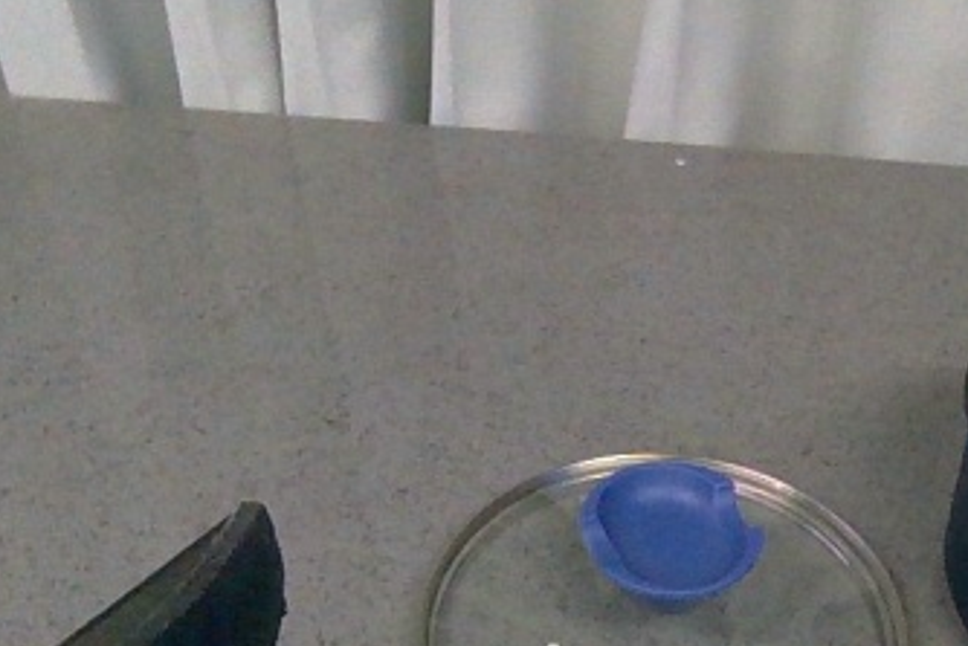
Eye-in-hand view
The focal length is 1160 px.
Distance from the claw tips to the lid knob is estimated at 28 centimetres.
